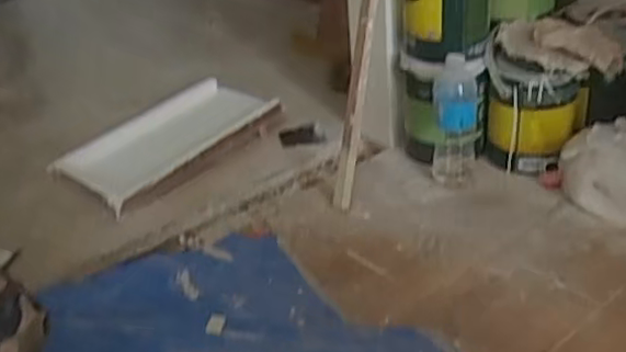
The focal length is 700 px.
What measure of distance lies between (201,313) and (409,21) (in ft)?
2.050

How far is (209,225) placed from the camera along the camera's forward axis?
4.283ft

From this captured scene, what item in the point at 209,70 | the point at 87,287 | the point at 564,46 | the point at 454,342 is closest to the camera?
the point at 454,342

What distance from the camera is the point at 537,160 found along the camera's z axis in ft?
4.318

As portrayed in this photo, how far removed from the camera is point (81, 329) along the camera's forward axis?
103.4cm

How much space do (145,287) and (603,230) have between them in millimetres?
752

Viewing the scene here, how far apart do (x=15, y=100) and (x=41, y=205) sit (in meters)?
0.585

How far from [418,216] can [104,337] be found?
0.545m

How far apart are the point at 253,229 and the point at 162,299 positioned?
224 mm

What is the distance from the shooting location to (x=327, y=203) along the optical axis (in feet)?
4.289

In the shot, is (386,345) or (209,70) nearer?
(386,345)

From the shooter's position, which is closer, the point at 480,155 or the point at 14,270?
the point at 14,270

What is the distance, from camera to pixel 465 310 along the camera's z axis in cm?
100.2

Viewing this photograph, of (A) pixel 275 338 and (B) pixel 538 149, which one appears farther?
(B) pixel 538 149

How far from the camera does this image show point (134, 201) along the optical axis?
1324 mm

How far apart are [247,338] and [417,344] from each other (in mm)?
243

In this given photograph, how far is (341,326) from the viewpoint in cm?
100.6

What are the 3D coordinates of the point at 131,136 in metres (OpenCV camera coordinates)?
(-0.382, -0.083, 1.484)

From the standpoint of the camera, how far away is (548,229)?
45.95 inches

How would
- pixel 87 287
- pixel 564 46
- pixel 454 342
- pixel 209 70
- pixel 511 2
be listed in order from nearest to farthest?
pixel 454 342
pixel 87 287
pixel 564 46
pixel 511 2
pixel 209 70

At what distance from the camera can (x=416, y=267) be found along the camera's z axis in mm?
1113

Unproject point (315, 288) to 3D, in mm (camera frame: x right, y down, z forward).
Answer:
(3, 173, 1078)

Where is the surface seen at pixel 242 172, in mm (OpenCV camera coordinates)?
(-141, -7, 1417)
